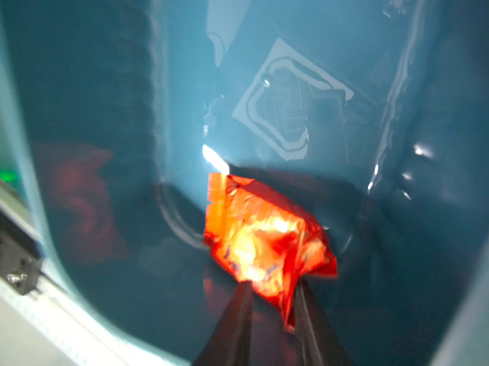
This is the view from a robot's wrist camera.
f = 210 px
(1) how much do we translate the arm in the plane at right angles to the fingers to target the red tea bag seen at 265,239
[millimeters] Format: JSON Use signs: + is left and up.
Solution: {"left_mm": -1, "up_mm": 22}
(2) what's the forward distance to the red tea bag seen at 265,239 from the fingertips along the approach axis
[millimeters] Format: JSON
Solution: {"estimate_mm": 13}
